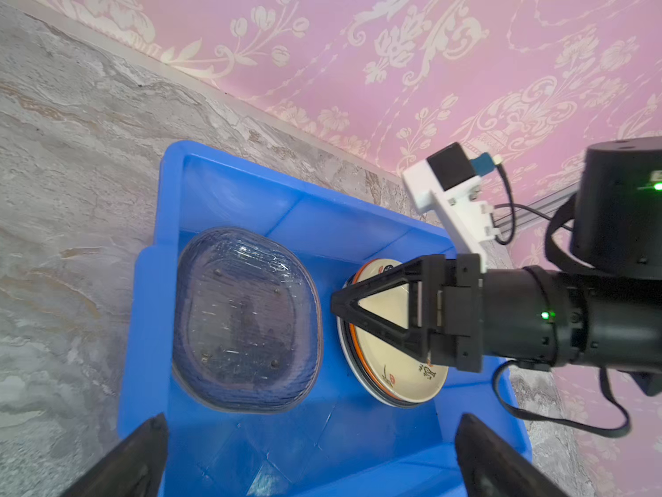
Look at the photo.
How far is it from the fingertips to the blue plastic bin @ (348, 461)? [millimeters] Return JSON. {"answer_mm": 234}
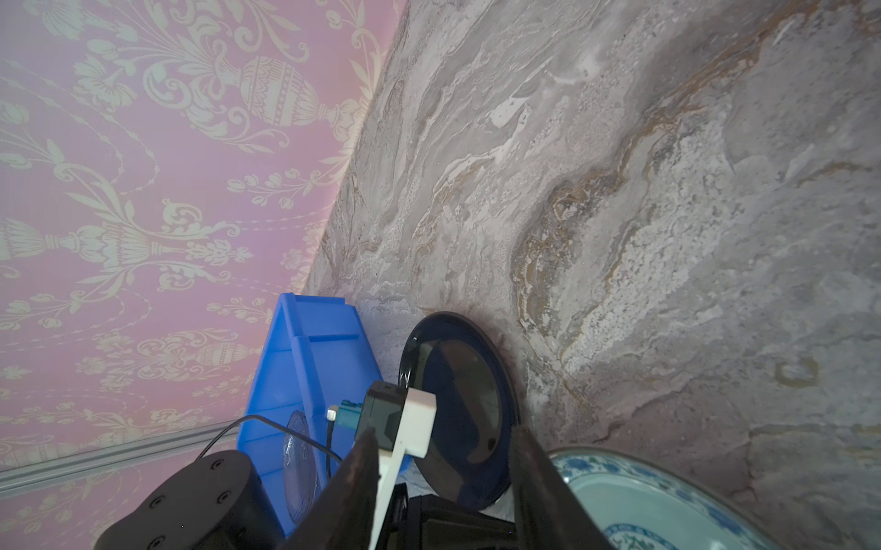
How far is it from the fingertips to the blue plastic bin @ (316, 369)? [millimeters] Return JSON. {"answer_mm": 279}
